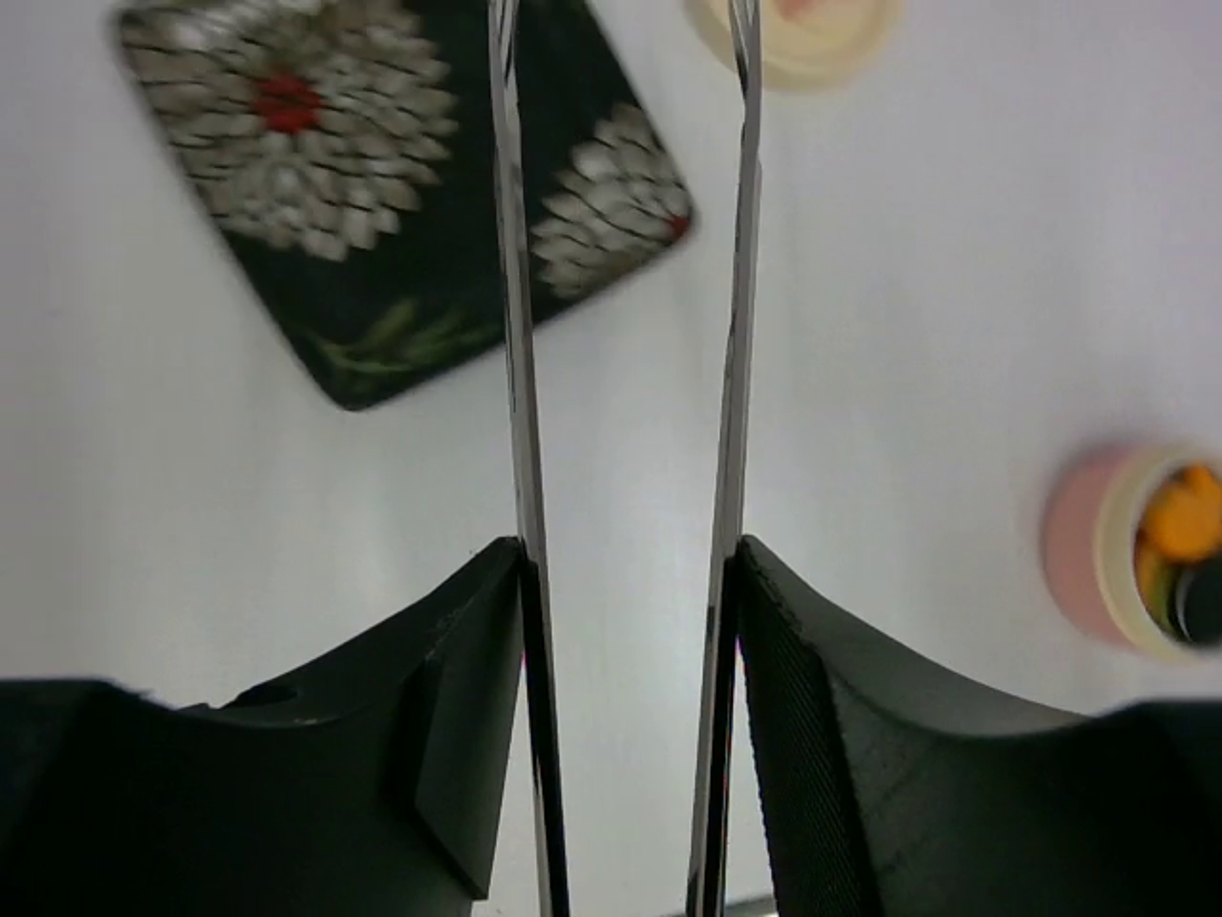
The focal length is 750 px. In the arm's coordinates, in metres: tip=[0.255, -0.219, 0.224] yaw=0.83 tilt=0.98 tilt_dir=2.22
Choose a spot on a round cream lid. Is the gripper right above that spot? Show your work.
Round cream lid: at (816, 39)
Going straight down, the gripper lands at: (514, 537)
Offset right in the picture: about 0.149 m
Offset up in the picture: about 0.254 m
Picture right, in the arm's axes = (cos(yaw), sin(yaw)) = (cos(0.83), sin(0.83)) = (0.675, 0.738)
Picture up, in the arm's axes = (-sin(yaw), cos(yaw)) = (-0.738, 0.675)
Move = offset right * picture right + offset up * picture up = 0.149 * (0.675, 0.738) + 0.254 * (-0.738, 0.675) = (-0.087, 0.281) m
Goal = tip + move = (0.255, -0.219) + (-0.087, 0.281) = (0.168, 0.062) m
Distance to move = sqrt((-0.087)^2 + 0.281^2) = 0.294 m
Lined up (within 0.02 m)? 0.294 >= 0.02, so no
